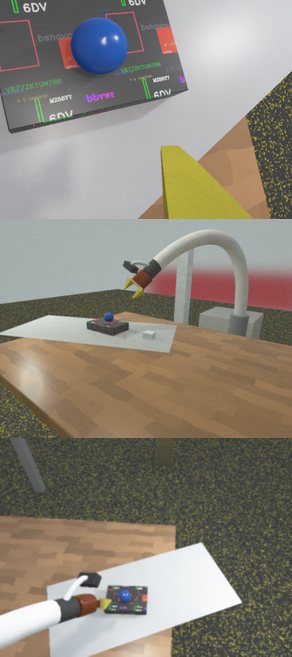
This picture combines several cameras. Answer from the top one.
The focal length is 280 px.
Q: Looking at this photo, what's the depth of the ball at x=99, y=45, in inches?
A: 6.9 in
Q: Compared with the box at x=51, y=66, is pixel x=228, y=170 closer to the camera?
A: no
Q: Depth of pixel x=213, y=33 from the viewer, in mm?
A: 302 mm
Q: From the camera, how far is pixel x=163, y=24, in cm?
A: 24.0 cm
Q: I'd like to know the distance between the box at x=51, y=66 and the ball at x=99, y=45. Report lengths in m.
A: 0.047 m
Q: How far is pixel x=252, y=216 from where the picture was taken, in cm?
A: 28.6 cm
